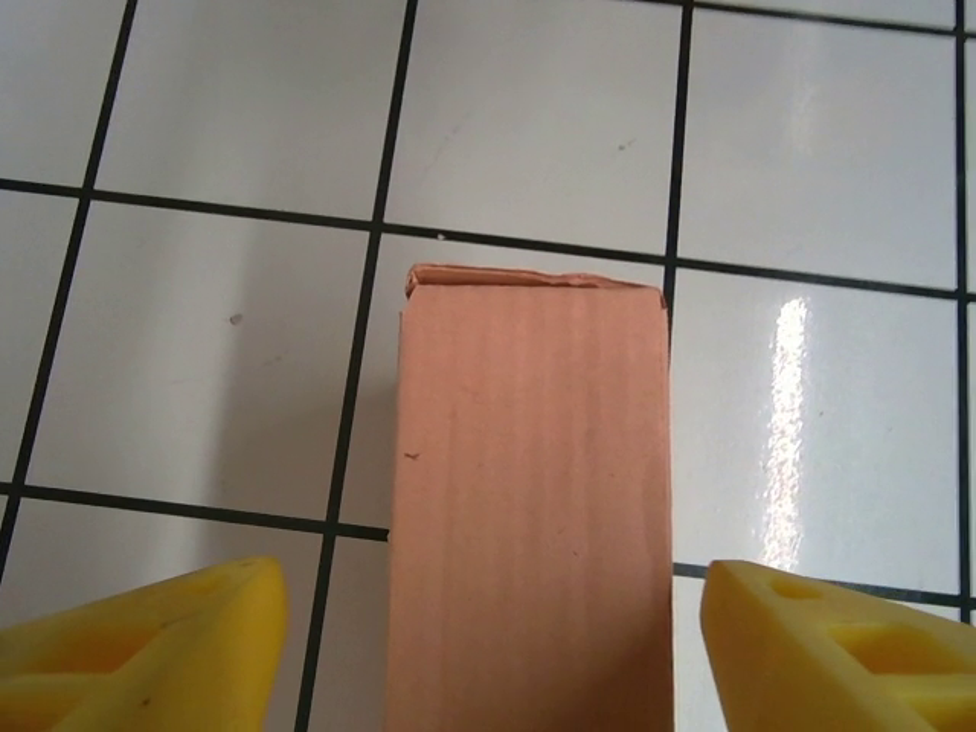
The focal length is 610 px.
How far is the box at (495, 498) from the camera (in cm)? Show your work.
Real size ~ 4.0 cm
Endpoints: (394, 498), (668, 498)
Apparent size = 668 - 394 = 274 px
Distance from the camera = focal length * real size / apparent size = 610 * 4.0 / 274 = 8.9 cm
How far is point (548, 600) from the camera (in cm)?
8.4
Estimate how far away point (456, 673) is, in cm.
8.6
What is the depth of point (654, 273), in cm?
20.3
